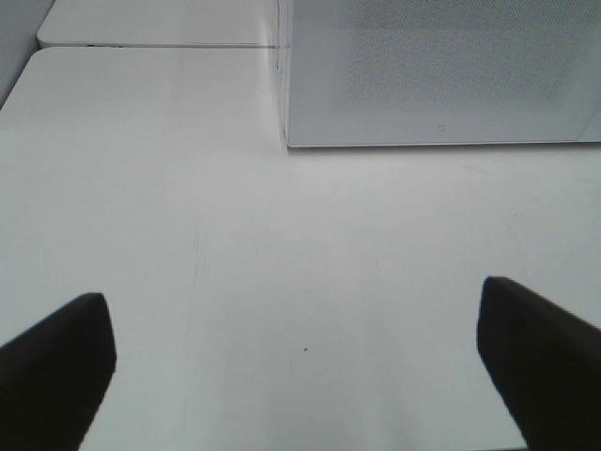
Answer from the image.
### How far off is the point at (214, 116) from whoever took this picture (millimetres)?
591 millimetres.

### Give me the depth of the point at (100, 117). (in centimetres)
58.2 centimetres.

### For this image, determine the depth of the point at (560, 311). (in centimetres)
9.6 centimetres.

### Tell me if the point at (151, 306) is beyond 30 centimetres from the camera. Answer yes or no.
Yes.

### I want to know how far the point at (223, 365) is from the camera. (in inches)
14.7 inches.

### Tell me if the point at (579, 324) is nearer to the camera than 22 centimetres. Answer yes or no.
Yes.

